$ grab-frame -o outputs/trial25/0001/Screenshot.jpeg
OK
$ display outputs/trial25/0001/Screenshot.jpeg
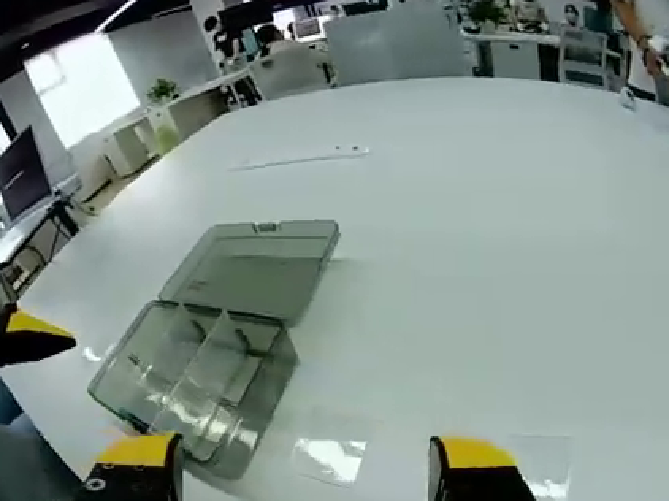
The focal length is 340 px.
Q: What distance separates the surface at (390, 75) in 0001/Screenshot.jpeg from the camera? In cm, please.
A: 112.4
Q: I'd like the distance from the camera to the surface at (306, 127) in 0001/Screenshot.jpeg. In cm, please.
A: 76.5
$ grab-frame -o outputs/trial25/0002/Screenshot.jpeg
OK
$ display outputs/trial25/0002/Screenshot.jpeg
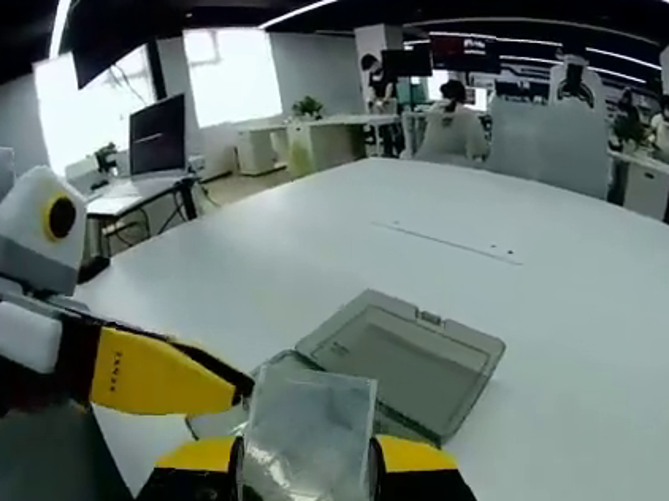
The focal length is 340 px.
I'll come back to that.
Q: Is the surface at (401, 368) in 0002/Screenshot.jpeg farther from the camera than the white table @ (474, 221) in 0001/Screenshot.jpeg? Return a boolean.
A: False
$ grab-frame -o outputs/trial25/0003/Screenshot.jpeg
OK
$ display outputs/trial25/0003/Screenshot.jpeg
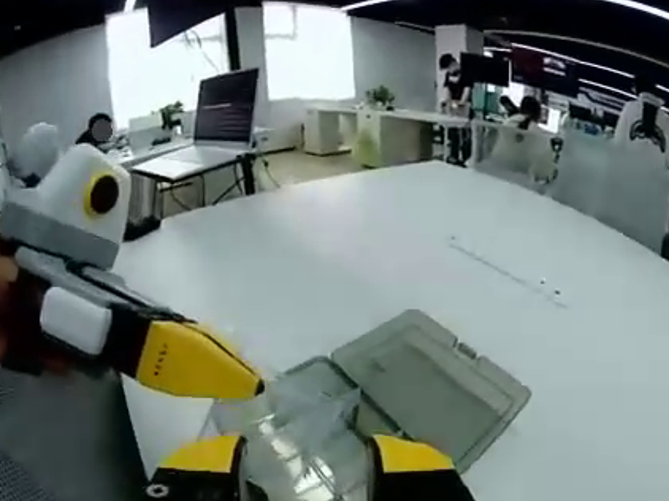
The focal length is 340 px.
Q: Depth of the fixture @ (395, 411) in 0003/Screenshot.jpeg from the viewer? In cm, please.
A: 25.8
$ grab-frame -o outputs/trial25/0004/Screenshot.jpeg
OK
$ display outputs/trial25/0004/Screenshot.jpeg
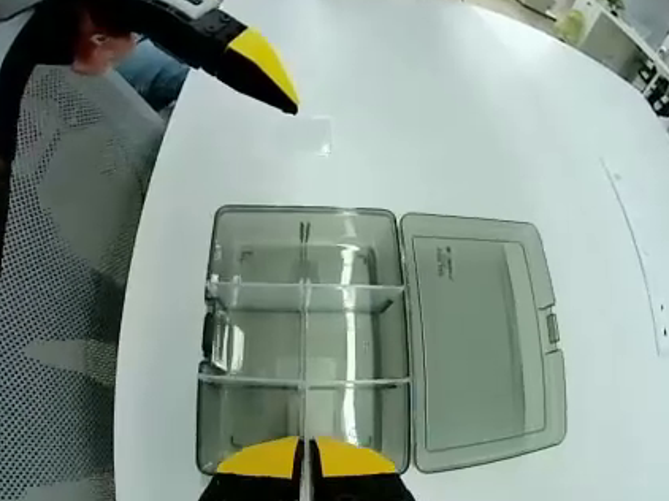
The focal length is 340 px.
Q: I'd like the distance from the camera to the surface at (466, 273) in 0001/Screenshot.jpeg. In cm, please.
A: 29.4
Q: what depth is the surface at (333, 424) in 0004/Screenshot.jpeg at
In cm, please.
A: 19.7
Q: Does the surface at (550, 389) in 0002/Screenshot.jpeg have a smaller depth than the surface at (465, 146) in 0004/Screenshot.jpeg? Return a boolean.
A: True
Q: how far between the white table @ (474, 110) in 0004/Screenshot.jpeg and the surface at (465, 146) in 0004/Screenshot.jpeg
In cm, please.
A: 7.9
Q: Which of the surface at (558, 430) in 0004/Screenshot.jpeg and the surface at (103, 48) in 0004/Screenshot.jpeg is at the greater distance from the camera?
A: surface at (558, 430) in 0004/Screenshot.jpeg
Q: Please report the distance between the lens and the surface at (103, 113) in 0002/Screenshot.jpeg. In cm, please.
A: 318.6
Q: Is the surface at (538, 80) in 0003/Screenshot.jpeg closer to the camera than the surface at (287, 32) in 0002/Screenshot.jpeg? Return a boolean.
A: True
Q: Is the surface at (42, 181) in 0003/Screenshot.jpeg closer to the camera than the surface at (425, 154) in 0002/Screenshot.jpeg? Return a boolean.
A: True
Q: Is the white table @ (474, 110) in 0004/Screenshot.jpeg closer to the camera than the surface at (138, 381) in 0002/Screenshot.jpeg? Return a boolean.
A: False
